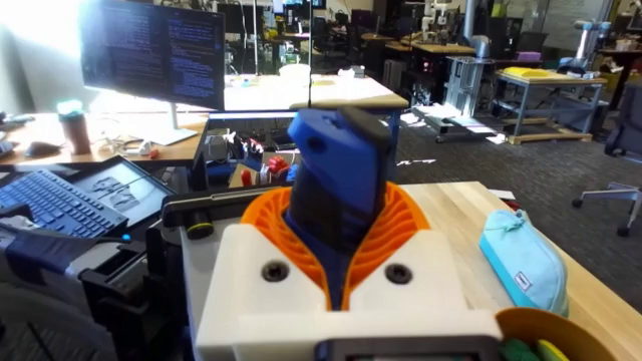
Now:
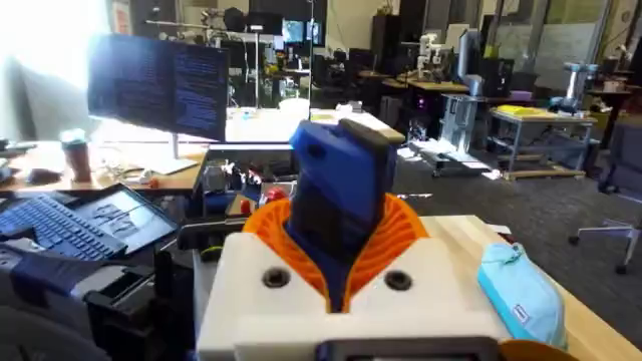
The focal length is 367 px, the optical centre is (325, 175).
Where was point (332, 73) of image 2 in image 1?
[334, 37]
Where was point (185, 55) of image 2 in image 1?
[179, 21]
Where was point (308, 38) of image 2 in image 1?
[308, 0]
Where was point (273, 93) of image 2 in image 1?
[273, 59]
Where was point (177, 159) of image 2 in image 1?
[176, 130]
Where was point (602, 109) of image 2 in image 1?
[612, 69]
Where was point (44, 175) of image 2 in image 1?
[43, 149]
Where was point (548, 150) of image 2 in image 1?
[555, 113]
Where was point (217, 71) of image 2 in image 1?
[213, 37]
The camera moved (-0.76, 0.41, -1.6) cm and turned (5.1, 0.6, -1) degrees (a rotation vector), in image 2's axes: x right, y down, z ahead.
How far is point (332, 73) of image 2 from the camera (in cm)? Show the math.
Same point in image 1: (334, 37)
Lens distortion: small
With the camera's turn undone = (334, 37) rotated by (-5.1, -0.6, 1) degrees = (332, 73)
Parallax in x = 332 - 332 = 0 px, too small to triangulate
Estimated depth ≈ 586.1 cm
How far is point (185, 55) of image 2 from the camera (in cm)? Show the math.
Same point in image 1: (179, 21)
Lens distortion: small
With the camera's turn undone = (179, 21) rotated by (-5.1, -0.6, 1) degrees = (182, 55)
Parallax in x = 182 - 185 = -3 px, too small to triangulate
Estimated depth ≈ 147.2 cm
